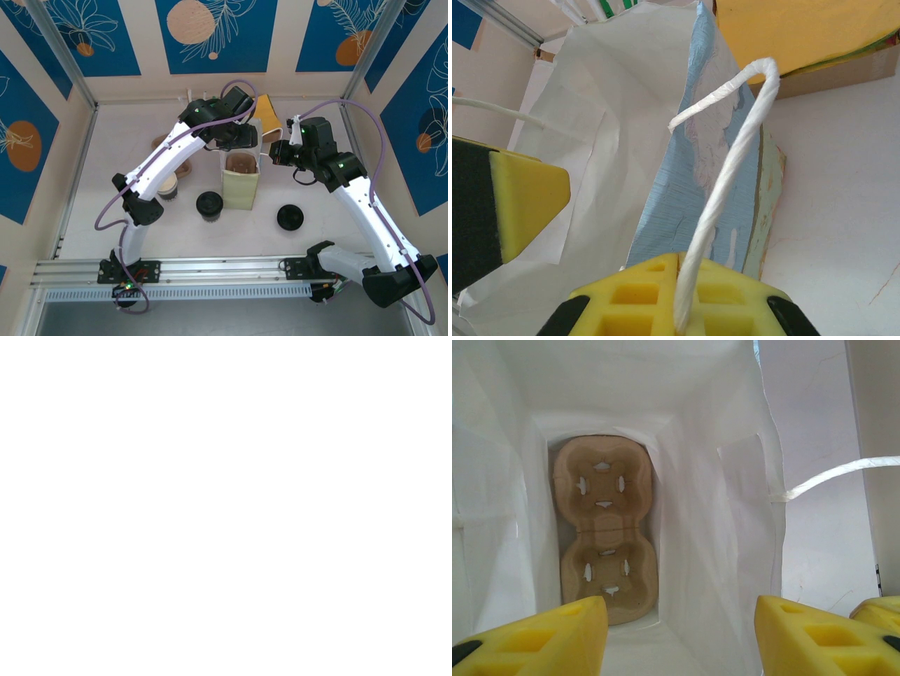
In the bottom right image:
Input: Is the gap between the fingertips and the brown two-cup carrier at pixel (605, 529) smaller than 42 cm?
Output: Yep.
